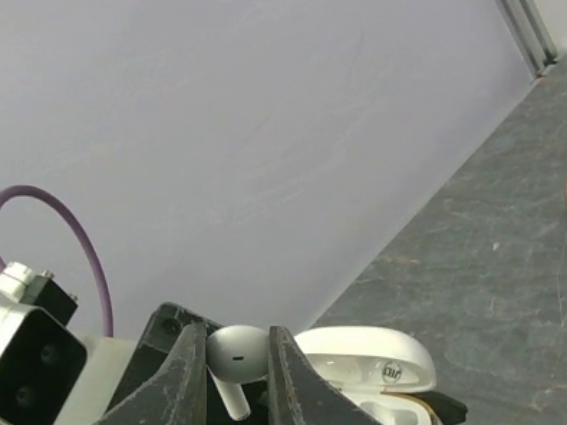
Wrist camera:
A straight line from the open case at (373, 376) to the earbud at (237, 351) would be 2 in long.
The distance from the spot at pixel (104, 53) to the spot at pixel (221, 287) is 12 in.
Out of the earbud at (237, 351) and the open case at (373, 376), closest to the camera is the earbud.
